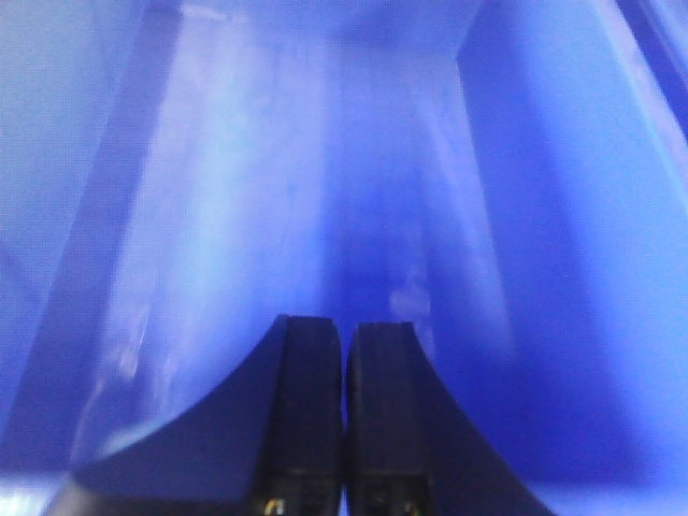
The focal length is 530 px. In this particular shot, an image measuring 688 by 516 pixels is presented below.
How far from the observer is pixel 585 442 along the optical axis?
294 millimetres

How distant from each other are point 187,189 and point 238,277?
0.277 ft

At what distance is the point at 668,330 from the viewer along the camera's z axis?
9.68 inches

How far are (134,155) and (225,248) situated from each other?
0.353 ft

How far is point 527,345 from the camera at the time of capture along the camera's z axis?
36.2cm

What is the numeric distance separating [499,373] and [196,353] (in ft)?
0.664

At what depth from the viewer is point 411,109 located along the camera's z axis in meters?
0.504

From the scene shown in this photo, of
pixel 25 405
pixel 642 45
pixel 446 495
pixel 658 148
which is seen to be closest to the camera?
pixel 446 495

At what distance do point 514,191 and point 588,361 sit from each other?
0.487ft

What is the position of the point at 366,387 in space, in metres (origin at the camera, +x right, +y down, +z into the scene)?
(0.006, 0.026, 0.090)

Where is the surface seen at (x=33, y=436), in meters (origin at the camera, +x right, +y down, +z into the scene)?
(-0.161, 0.110, 0.293)

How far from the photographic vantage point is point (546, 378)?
13.22 inches

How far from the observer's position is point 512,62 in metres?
0.435

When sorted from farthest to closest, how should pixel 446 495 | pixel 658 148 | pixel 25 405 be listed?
pixel 25 405
pixel 658 148
pixel 446 495

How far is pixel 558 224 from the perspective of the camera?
342mm

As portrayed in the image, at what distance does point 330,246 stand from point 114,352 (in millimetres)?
162

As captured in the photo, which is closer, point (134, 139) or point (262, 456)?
point (262, 456)

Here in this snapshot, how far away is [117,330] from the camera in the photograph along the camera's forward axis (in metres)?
0.333

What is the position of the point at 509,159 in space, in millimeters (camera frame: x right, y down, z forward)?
(140, -59, 420)

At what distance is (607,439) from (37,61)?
36.4 cm

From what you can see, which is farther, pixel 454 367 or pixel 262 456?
pixel 454 367

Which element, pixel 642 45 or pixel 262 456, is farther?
pixel 642 45

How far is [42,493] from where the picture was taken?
0.150 metres
